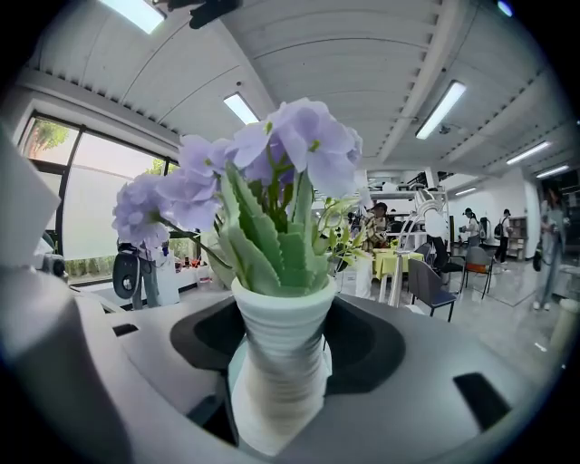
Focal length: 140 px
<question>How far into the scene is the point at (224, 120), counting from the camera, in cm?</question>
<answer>Looks like 170.2 cm.</answer>
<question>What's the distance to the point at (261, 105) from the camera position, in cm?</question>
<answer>Maybe 151.5 cm.</answer>
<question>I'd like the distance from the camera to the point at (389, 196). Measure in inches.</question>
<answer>Estimated at 95.1 in.</answer>
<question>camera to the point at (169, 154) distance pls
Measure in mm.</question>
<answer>Close to 1861 mm.</answer>
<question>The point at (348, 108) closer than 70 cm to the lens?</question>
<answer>no</answer>
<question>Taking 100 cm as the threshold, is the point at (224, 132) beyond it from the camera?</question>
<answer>yes</answer>
